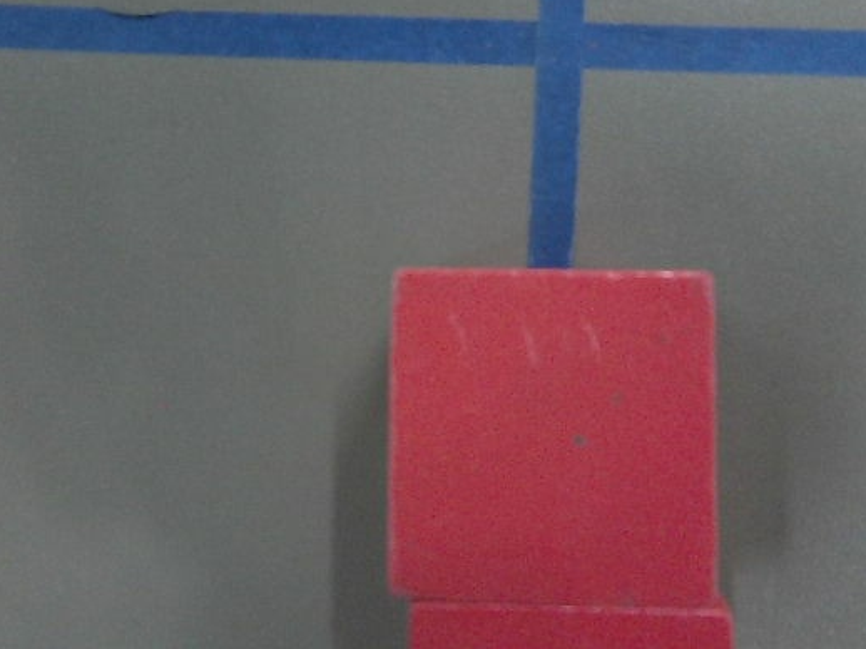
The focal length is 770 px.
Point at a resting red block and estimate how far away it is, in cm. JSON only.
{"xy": [552, 390], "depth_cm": 11.9}
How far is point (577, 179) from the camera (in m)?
0.168
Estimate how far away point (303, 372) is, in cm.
17.1
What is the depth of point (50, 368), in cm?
17.4
